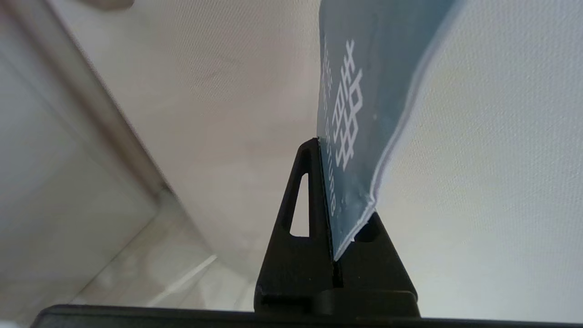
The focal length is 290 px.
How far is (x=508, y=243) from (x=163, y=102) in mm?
306

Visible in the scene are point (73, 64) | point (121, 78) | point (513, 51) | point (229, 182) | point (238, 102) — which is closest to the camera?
point (513, 51)

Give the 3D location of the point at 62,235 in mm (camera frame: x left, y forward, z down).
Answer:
(591, 749, 182)

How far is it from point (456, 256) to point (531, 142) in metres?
0.14

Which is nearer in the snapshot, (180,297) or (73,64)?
(73,64)

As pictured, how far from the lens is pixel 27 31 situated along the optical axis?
0.51 m

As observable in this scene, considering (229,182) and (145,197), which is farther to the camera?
(145,197)

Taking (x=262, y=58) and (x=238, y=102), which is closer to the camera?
(x=262, y=58)

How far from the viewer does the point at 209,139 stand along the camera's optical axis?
29.6cm

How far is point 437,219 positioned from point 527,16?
0.15m

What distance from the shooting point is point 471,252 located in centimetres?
22.4

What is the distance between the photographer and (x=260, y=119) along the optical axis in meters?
0.23

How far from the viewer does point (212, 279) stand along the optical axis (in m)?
0.92

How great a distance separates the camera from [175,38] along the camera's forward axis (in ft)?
0.66

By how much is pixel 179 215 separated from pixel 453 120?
1.01m

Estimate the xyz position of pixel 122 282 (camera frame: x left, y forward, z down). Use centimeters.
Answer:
(54.0, 93.0, 37.6)

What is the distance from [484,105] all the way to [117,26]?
0.25 metres

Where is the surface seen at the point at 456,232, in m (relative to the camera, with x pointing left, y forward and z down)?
(-0.120, 0.213, 0.050)

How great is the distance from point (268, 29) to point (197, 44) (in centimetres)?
6.3

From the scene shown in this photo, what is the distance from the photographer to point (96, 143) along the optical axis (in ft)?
2.38

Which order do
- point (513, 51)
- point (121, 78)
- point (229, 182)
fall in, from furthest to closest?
point (229, 182)
point (121, 78)
point (513, 51)

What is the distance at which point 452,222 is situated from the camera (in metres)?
0.21

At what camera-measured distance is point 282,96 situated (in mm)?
193
